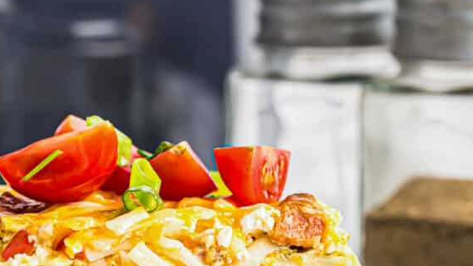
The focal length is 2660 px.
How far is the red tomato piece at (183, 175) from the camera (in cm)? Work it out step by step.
Endpoints: (178, 142), (195, 197)
Physical size ≈ 1.9 cm
Size in the image = sqrt((195 - 178)^2 + (197 - 142)^2) = 58 px
Distance = focal length * physical size / size in the image = 2660 * 1.9 / 58 = 87.1 cm
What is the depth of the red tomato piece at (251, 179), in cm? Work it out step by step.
Endpoints: (214, 159), (289, 159)
Physical size ≈ 2.5 cm
Size in the image = 289 - 214 = 75 px
Distance = focal length * physical size / size in the image = 2660 * 2.5 / 75 = 88.7 cm
